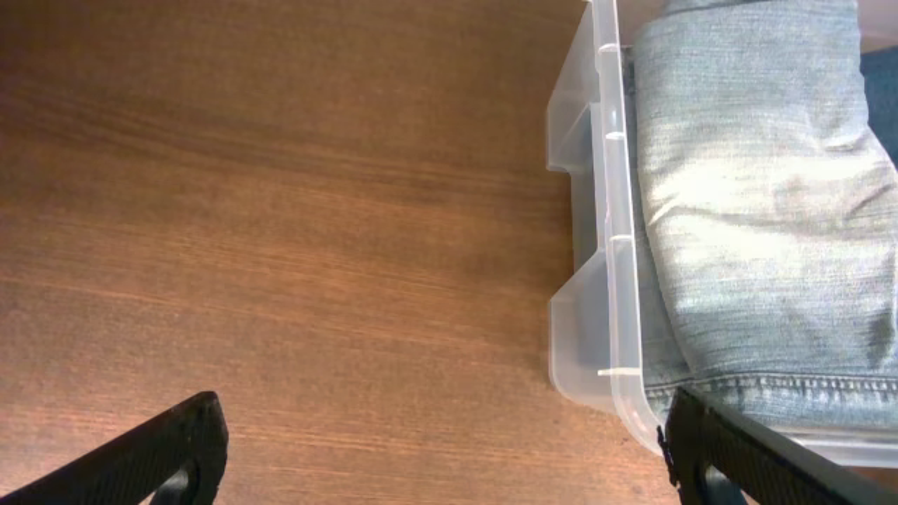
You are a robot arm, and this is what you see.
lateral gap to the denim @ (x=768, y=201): 17 centimetres to the right
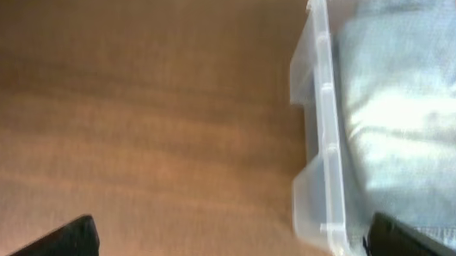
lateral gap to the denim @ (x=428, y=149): 17 centimetres to the right
